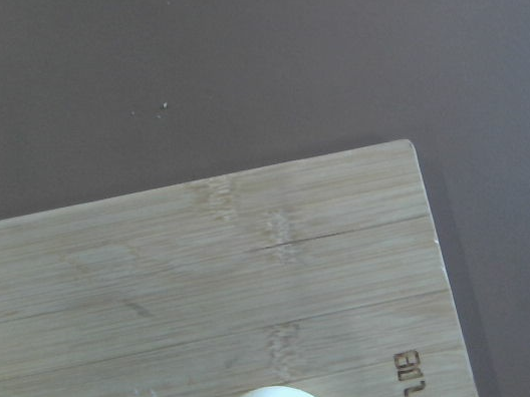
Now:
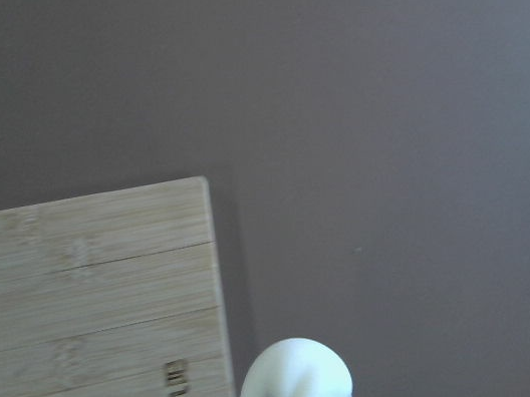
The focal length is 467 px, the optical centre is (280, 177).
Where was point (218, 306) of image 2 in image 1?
[448, 289]
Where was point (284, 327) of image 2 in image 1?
[516, 312]
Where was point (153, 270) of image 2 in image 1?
[367, 246]
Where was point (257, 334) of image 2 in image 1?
[485, 320]
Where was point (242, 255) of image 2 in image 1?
[458, 227]
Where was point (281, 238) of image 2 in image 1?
[502, 206]
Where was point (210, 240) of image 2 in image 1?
[427, 212]
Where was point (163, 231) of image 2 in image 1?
[373, 200]
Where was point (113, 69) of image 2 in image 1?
[289, 21]
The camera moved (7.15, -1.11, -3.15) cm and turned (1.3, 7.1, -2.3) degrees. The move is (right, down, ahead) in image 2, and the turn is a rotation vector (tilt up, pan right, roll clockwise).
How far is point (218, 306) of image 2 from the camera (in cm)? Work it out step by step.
In image 1: (448, 289)
Lens distortion: small
Corrected for the turn = (448, 289) rotated by (-1.3, -7.1, 2.3) degrees = (381, 301)
Disparity in x = 381 - 218 = 163 px
Pixels from centre = 381 - 280 = 101 px
Depth = (focal length · move right - pixels from centre · move ahead) / disparity = (467 · 7.15 - 101 · (-3.15)) / 163 = (3339.05 - (-318.15)) / 163 = 3657.2 / 163 = 22.4 cm
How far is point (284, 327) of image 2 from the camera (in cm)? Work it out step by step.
In image 1: (516, 312)
Lens distortion: small
Corrected for the turn = (516, 312) rotated by (-1.3, -7.1, 2.3) degrees = (443, 324)
Disparity in x = 443 - 284 = 159 px
Pixels from centre = 443 - 280 = 163 px
Depth = (focal length · move right - pixels from centre · move ahead) / disparity = (467 · 7.15 - 163 · (-3.15)) / 159 = (3339.05 - (-513.45)) / 159 = 3852.5 / 159 = 24.2 cm
